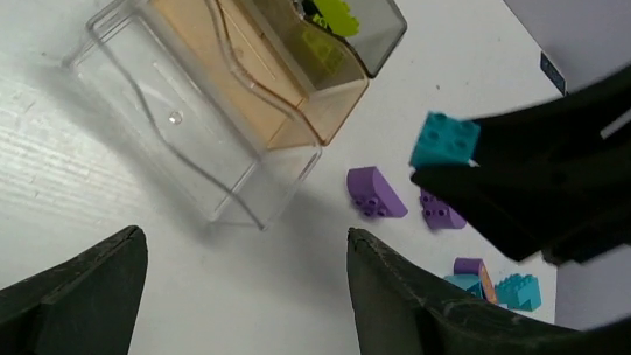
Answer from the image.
**Question:** Where does the cyan lego seen at (x=448, y=140) sit, left or right, with respect to the gripper? Answer in a sentence.
**Answer:** To grasp the cyan lego seen at (x=448, y=140), the jaws have to slide right.

**Question:** Give the distance from the end effector fingertips to the purple half-round lego seen at (x=376, y=199). Answer in a sentence.
**Answer:** From the end effector fingertips to the purple half-round lego seen at (x=376, y=199) it is 29.4 centimetres.

**Question:** How far do the arm's fingertips sit from the lime green lego seen at (x=334, y=9)? Answer in a sentence.
**Answer:** Distance from the claw tips to the lime green lego seen at (x=334, y=9) is estimated at 30.8 centimetres.

